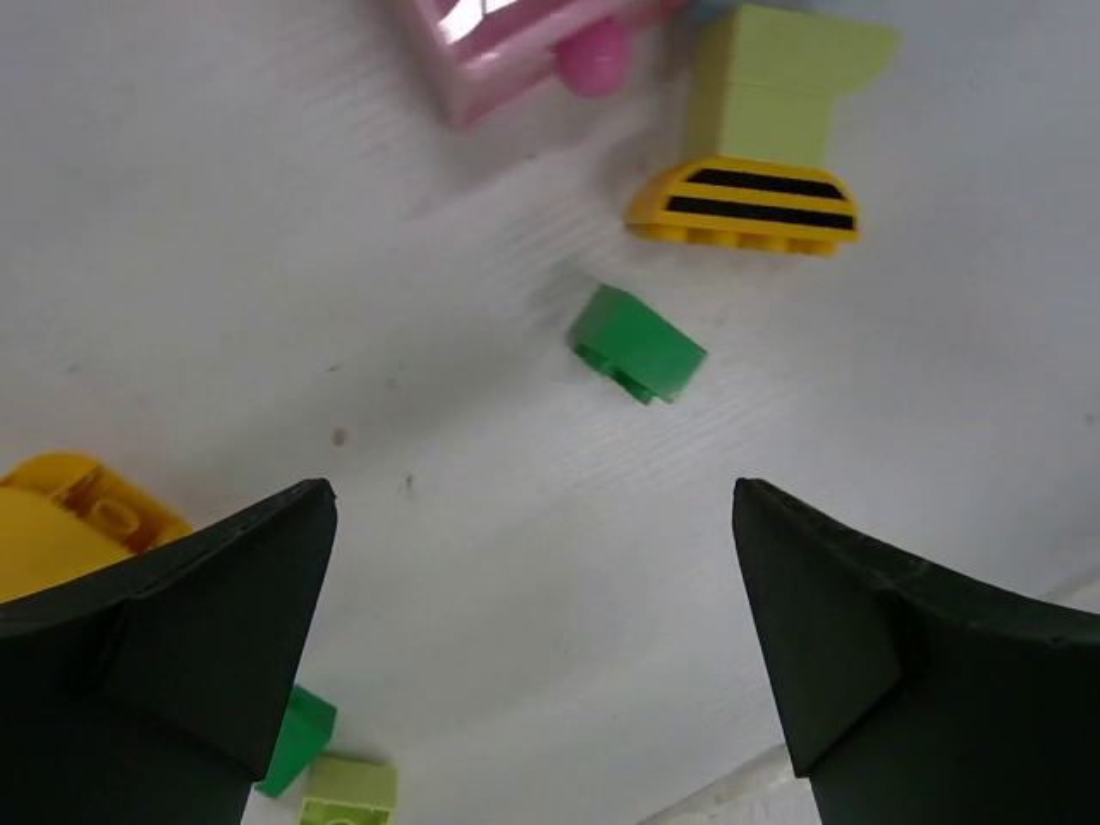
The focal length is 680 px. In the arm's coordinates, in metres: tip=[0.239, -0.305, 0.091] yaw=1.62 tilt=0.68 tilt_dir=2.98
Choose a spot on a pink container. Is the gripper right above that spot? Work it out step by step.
Pink container: at (487, 50)
Spot straight below the gripper: (499, 419)
Offset right in the image ≈ -0.007 m
Offset up in the image ≈ 0.089 m
Image right, in the arm's axes = (cos(yaw), sin(yaw)) = (cos(1.62), sin(1.62)) = (-0.049, 0.999)
Image up, in the arm's axes = (-sin(yaw), cos(yaw)) = (-0.999, -0.049)
Move = offset right · image right + offset up · image up = -0.007 · (-0.049, 0.999) + 0.089 · (-0.999, -0.049) = (-0.089, -0.011) m
Target = tip + move = (0.239, -0.305) + (-0.089, -0.011) = (0.150, -0.316) m
Distance to move = √((-0.089)² + (-0.011)²) = 0.090 m
Lined up (within 0.02 m)? 0.090 ≥ 0.02, so no
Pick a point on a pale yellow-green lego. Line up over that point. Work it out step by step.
Pale yellow-green lego: at (774, 67)
Spot straight below the gripper: (499, 419)
Offset right in the image ≈ 0.073 m
Offset up in the image ≈ 0.102 m
Image right, in the arm's axes = (cos(yaw), sin(yaw)) = (cos(1.62), sin(1.62)) = (-0.049, 0.999)
Image up, in the arm's axes = (-sin(yaw), cos(yaw)) = (-0.999, -0.049)
Move = offset right · image right + offset up · image up = 0.073 · (-0.049, 0.999) + 0.102 · (-0.999, -0.049) = (-0.105, 0.068) m
Target = tip + move = (0.239, -0.305) + (-0.105, 0.068) = (0.134, -0.237) m
Distance to move = √((-0.105)² + 0.068²) = 0.125 m
Lined up before moving (within 0.02 m)? 0.125 ≥ 0.02, so no
